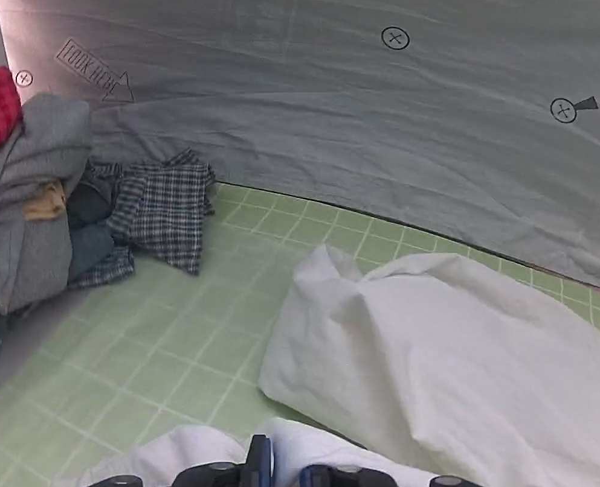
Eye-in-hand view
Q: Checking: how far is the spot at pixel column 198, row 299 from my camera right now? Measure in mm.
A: ~409 millimeters
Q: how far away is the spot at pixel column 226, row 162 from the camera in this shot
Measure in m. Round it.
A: ~0.59 meters
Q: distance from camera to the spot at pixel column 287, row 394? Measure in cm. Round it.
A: ~31 centimeters
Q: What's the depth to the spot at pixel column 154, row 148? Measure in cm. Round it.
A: ~63 centimeters
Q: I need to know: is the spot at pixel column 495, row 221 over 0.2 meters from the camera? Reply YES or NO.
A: YES
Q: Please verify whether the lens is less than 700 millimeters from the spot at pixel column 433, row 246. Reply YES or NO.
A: YES
